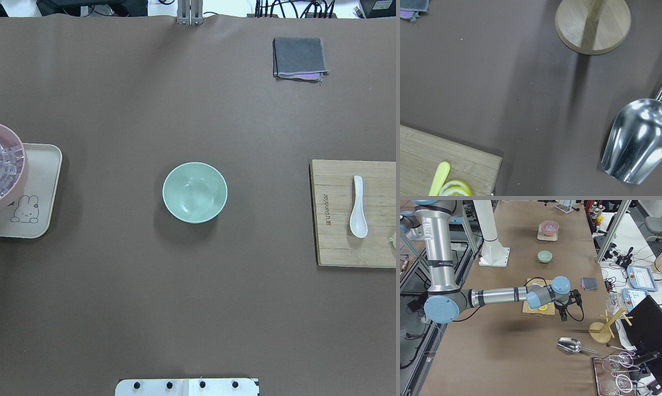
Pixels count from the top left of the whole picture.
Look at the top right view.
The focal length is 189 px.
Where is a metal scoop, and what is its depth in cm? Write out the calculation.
Location: (633, 140)
Edge pixels: (625, 181), (650, 98)
Span in the image = sqrt((650 - 625)^2 + (181 - 98)^2) = 87 px
Actual span: about 14.8 cm
Depth = focal length * actual span / span in the image = 189 * 14.8 / 87 = 32.2 cm
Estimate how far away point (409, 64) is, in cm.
41.4
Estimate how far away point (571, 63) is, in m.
0.382
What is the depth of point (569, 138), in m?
0.354
